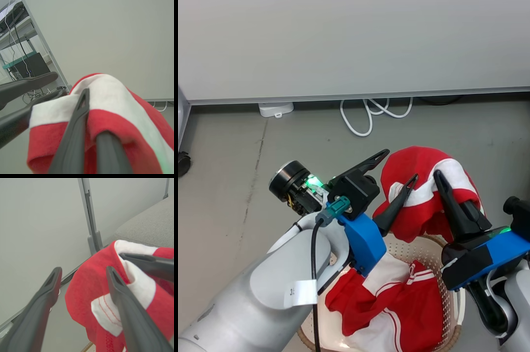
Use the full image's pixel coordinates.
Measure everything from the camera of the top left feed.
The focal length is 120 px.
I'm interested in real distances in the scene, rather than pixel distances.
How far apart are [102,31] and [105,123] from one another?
0.589 metres

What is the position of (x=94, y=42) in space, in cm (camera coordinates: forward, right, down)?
(62.1, 3.9, -23.8)

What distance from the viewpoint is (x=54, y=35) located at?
2.316 ft

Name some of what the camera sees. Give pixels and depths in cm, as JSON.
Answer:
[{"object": "garment", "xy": [131, 116], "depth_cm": 7.4}]

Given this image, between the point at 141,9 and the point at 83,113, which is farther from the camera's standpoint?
the point at 141,9

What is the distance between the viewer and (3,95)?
4.48 inches

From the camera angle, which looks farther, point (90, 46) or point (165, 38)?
point (90, 46)

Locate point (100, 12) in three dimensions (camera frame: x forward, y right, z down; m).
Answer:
(0.528, 0.061, -0.338)

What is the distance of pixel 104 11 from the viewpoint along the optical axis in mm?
518

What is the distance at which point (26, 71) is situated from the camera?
1.644 m

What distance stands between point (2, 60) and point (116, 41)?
5.657ft

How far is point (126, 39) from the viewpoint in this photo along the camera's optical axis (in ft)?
1.788

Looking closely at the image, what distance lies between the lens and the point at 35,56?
1.985m

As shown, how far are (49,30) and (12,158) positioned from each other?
0.904 m

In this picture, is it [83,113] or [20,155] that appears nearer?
[83,113]

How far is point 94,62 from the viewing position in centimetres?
69.4

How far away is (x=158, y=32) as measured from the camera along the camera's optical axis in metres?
0.472

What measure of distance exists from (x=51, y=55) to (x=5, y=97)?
0.752m
